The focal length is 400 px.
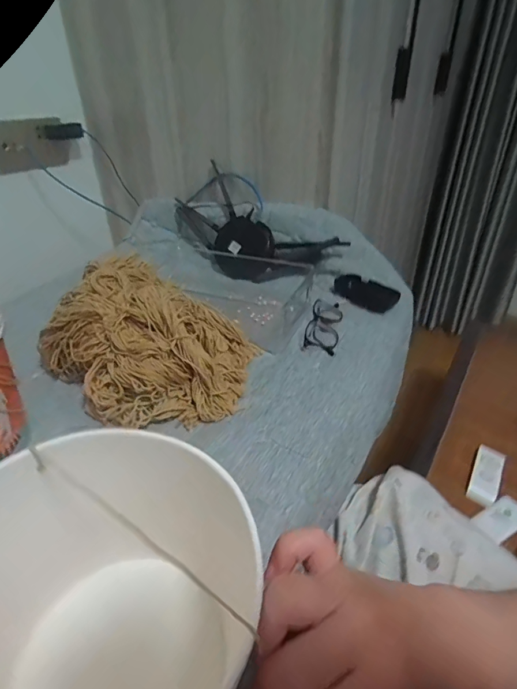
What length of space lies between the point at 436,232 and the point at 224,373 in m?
1.764

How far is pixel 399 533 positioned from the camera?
492 millimetres

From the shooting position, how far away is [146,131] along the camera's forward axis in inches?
33.31

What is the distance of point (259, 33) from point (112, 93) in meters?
0.350

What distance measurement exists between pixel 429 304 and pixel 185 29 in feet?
5.054

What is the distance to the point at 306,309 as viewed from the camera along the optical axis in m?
0.620

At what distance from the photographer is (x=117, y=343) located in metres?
0.447

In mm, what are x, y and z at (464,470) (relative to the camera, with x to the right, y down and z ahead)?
(423, 259, 819)

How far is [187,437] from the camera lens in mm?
424

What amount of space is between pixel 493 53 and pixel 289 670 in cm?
195.7

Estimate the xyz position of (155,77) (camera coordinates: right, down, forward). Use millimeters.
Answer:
(-199, -516, 773)

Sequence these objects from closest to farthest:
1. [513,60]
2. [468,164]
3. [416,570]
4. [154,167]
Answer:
[416,570] → [154,167] → [513,60] → [468,164]

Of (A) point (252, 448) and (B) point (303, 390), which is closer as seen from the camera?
(A) point (252, 448)

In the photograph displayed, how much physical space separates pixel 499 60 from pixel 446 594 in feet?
6.232

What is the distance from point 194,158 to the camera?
844 mm

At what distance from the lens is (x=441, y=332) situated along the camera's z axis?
190.0 centimetres

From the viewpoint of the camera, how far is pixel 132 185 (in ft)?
3.082

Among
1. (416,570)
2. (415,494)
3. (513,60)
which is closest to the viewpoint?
(416,570)

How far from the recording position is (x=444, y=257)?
1.989 metres

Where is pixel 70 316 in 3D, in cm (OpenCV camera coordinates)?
(-21.6, -3.2, 46.0)

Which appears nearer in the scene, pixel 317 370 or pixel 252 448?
pixel 252 448

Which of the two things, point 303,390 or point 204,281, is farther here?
point 204,281

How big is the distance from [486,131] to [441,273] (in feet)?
2.038
